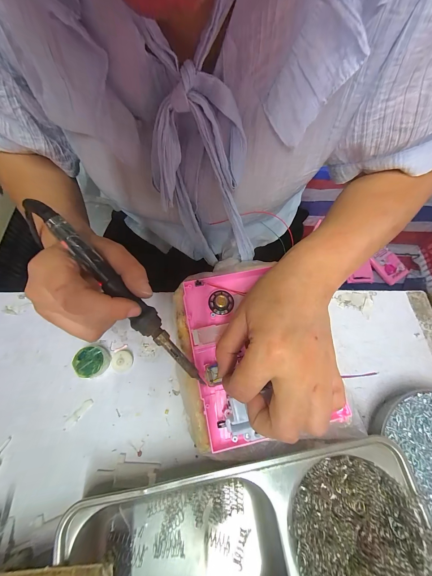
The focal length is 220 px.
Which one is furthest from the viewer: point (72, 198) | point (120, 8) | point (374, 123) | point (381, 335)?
point (72, 198)

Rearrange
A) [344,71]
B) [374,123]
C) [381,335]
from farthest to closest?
[381,335] → [374,123] → [344,71]

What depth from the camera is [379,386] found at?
0.829 ft

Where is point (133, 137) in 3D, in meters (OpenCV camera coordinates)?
(-0.068, -0.125, 0.184)

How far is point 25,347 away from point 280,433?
285 millimetres

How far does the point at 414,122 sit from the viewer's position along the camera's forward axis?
0.18 meters

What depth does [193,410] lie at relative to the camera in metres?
0.21

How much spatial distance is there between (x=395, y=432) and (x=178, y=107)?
0.35m

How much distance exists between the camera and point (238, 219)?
23.6 cm

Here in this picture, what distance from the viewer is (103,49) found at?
0.469 ft

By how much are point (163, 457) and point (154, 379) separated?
0.241 ft

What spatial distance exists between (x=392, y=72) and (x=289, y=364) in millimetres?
219

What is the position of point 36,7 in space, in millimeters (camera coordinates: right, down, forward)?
(-108, -168, 133)

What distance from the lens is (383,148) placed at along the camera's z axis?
0.672 ft

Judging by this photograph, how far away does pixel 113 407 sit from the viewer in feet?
0.77

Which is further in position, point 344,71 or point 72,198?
point 72,198

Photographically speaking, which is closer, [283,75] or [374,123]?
[283,75]

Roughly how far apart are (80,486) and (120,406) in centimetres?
7.2

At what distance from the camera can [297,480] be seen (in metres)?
0.18

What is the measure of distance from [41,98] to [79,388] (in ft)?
0.90

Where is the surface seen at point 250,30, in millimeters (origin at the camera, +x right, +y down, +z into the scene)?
(22, -163, 140)

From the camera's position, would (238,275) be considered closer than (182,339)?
No

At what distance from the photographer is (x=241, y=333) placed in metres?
0.19
